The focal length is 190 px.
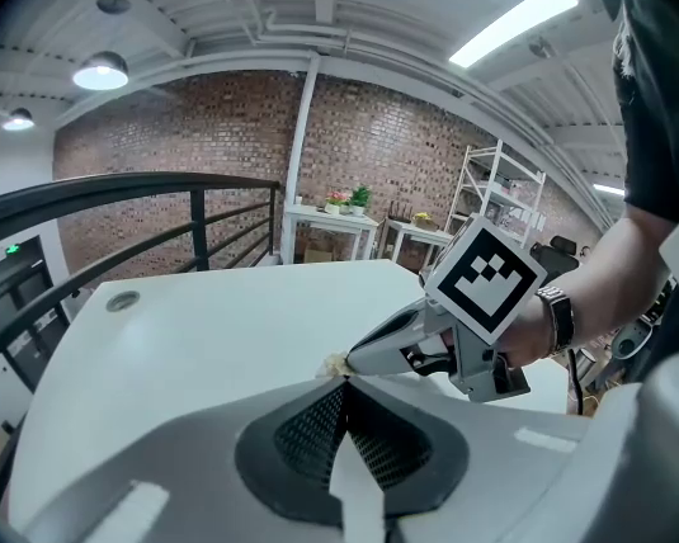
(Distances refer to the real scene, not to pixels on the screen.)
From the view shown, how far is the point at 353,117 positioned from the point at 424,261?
216.1 centimetres

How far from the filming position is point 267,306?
306 mm

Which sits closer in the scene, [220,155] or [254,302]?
[254,302]

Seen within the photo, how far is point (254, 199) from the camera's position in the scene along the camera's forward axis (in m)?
2.248

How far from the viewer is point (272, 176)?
2164 mm

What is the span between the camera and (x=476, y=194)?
7.809 ft

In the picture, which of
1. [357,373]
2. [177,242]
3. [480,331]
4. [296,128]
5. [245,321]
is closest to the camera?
[480,331]

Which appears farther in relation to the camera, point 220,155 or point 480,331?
point 220,155

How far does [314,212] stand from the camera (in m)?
1.655

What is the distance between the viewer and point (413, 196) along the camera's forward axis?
2367 mm

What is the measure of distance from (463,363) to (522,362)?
2.30 inches

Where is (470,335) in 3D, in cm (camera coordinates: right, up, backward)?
(9.3, -4.5, -11.5)

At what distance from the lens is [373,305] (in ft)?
1.197

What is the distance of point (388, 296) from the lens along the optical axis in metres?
0.409

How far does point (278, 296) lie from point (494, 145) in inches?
141.24

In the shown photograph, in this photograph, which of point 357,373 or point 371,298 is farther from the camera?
point 371,298

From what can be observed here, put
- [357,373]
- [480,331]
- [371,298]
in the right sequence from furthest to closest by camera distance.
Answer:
[371,298], [357,373], [480,331]

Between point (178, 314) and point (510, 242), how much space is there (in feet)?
1.282

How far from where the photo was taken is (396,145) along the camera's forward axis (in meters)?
2.108

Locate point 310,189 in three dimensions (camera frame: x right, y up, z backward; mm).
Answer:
(-358, 999, -2251)

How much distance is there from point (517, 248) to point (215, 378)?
28.6 centimetres

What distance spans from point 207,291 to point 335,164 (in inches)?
89.88

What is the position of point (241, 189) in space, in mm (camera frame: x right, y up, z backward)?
(-1215, 1029, -2185)
